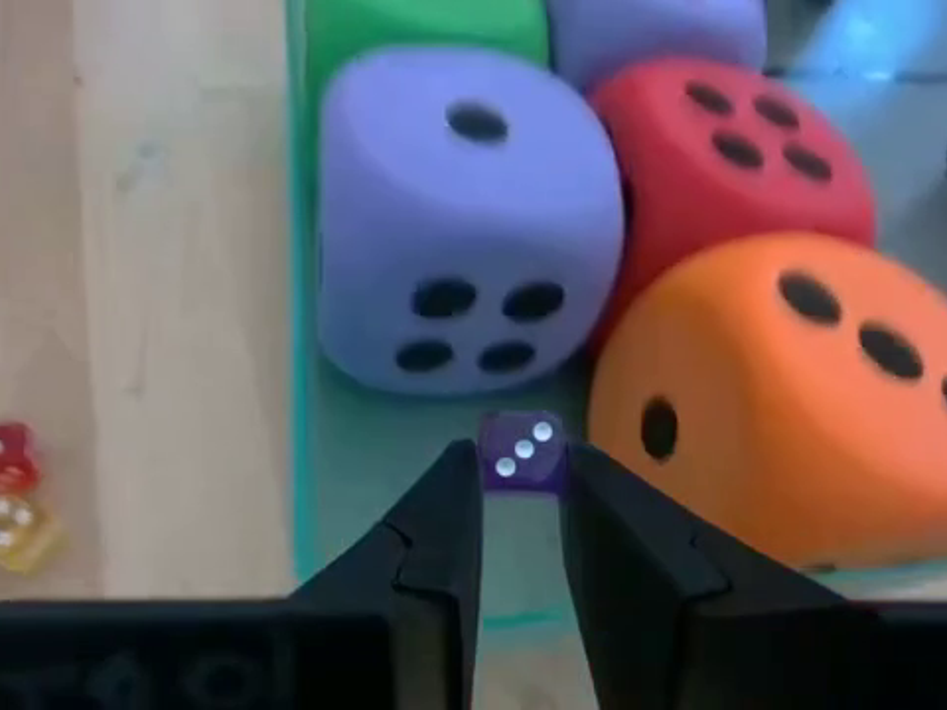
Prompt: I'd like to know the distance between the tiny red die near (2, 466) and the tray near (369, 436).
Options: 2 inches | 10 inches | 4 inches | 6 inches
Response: 4 inches

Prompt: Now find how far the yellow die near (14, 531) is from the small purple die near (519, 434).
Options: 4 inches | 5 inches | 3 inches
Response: 5 inches

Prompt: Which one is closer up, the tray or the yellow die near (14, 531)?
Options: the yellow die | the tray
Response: the yellow die

